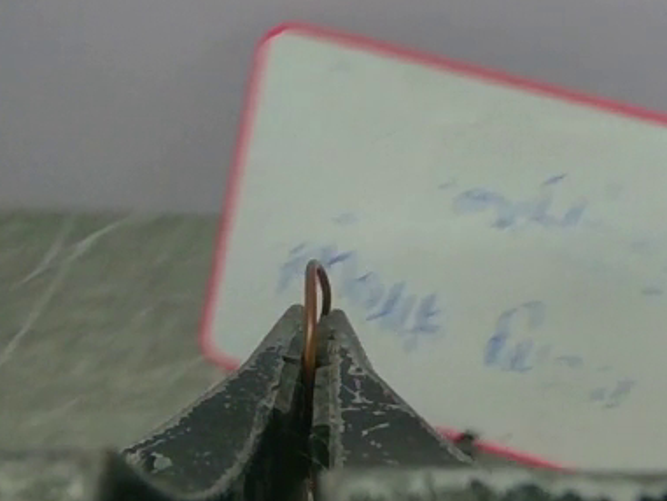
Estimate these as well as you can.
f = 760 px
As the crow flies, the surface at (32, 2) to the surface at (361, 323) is 37.4 centimetres.
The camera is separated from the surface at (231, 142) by 73.2 centimetres.
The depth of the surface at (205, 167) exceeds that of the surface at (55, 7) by 15.0 centimetres.
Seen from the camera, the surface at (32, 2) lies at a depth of 60.5 centimetres.
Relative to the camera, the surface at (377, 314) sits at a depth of 63.4 centimetres.
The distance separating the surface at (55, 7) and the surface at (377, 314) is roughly 36.3 centimetres.
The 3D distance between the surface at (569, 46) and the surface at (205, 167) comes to 36.4 centimetres.
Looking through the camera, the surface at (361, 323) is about 63.9 centimetres away.
